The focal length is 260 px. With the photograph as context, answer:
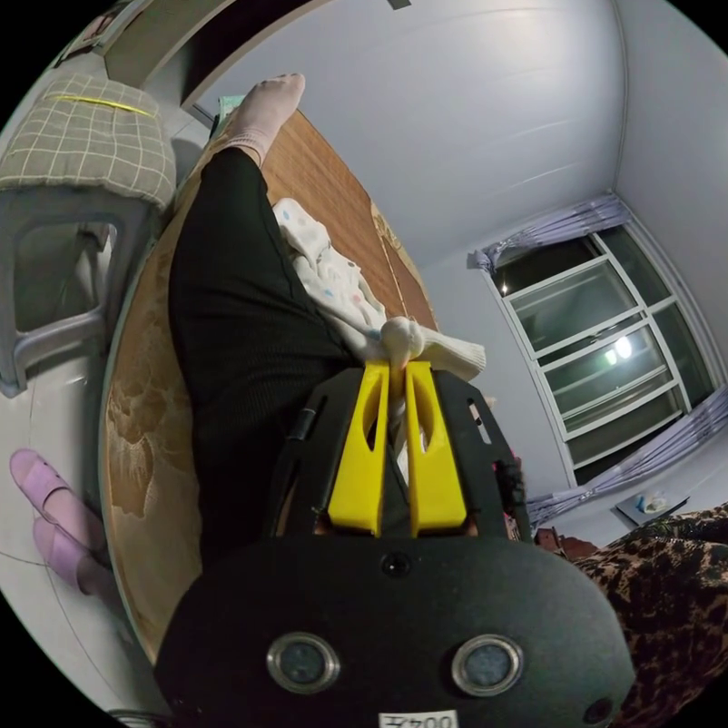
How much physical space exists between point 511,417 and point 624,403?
1366 millimetres

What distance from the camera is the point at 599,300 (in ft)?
6.885

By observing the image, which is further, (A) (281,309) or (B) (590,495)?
(B) (590,495)

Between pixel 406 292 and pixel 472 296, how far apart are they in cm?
180.2

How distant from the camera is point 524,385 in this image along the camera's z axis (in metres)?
2.357

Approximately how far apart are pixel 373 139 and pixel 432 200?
900mm

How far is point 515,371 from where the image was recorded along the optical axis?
243.3 cm

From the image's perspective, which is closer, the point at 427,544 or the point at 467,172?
the point at 427,544

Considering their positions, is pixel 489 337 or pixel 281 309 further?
pixel 489 337

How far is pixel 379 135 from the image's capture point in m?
1.511

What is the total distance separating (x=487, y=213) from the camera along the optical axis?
7.838ft

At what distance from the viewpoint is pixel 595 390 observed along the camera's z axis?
2.025 metres

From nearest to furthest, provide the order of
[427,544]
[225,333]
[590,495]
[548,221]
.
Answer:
[427,544] → [225,333] → [590,495] → [548,221]

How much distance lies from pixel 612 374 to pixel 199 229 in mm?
3331

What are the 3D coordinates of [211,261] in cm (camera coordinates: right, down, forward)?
(-14.6, -9.5, 21.1)

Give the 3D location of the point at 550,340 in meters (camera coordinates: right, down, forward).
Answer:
(2.066, -0.268, 2.373)

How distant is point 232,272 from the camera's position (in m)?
0.212

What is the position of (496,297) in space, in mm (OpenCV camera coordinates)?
(1530, -788, 2667)

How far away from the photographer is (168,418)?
209 mm

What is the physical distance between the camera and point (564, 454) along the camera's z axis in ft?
6.564

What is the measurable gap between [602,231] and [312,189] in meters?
3.643

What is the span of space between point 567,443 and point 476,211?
2.728m

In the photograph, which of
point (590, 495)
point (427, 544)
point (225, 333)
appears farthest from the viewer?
point (590, 495)
